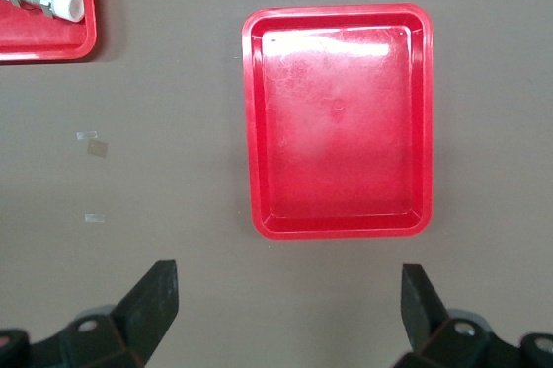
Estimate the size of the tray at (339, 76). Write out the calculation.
Real size ≈ 32.8 cm
Edge pixels: (336, 6), (344, 237)
Size in the image = √((344 - 336)² + (237 - 6)²) = 231 px
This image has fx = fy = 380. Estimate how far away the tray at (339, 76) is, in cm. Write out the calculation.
Depth = focal length × real size / size in the image = 380 × 32.8 / 231 = 54.0 cm
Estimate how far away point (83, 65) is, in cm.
56.4
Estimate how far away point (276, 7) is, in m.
0.55
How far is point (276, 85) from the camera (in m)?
0.56
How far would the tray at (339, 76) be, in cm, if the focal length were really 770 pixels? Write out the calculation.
Depth = focal length × real size / size in the image = 770 × 32.8 / 231 = 109.3 cm
